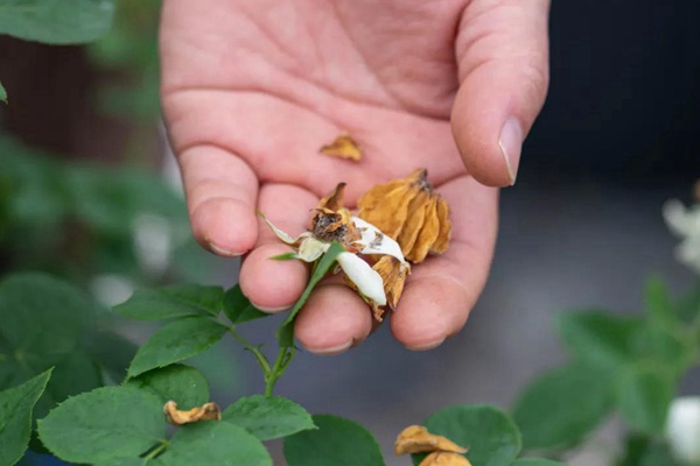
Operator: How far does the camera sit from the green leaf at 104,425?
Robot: 13.8 in
